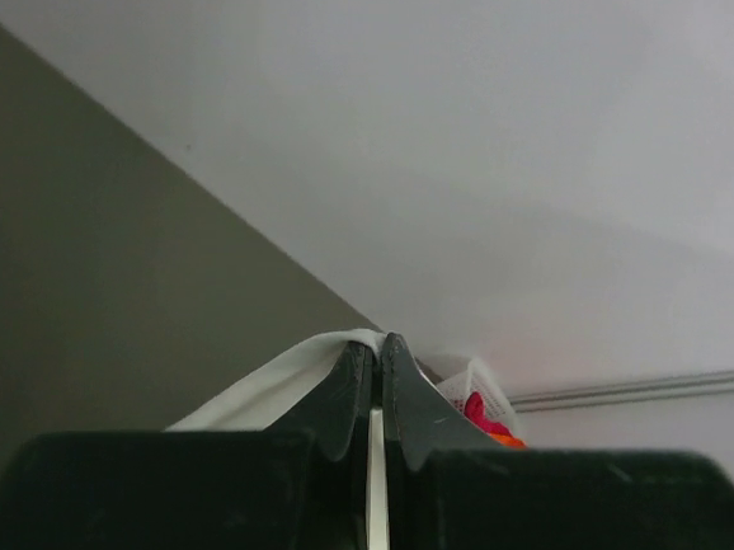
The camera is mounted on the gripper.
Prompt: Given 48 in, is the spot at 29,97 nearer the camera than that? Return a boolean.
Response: True

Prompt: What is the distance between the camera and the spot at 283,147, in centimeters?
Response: 56.6 cm.

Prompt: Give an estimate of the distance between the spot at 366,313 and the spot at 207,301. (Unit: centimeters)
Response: 32.2 cm.

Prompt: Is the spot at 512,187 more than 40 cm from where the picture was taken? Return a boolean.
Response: True

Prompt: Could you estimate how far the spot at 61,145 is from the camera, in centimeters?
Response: 50.6 cm.

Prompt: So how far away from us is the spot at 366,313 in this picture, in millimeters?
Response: 862 mm.

